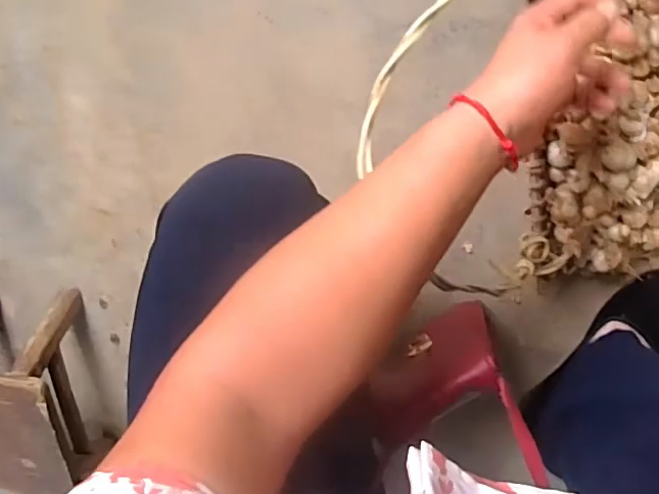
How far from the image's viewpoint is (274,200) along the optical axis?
1.295 feet

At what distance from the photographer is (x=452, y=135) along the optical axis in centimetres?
33.3

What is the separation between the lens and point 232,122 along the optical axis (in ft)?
2.045

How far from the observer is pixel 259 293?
12.43 inches

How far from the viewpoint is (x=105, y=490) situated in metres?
0.230

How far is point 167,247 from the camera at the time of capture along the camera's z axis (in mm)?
395

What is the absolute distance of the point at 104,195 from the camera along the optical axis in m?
0.669

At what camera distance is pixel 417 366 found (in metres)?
0.493

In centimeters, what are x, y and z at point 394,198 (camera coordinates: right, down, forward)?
(3.4, -2.6, 33.2)

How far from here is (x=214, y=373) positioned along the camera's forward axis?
0.294 m
